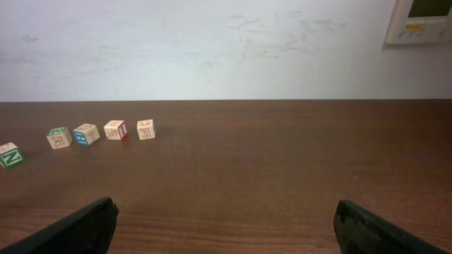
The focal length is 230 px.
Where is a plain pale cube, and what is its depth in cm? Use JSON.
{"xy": [145, 125], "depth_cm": 45.6}
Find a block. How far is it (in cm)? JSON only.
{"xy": [58, 137], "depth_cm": 44.1}
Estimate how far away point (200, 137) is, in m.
0.46
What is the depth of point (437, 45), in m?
0.52
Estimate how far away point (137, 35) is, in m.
0.56
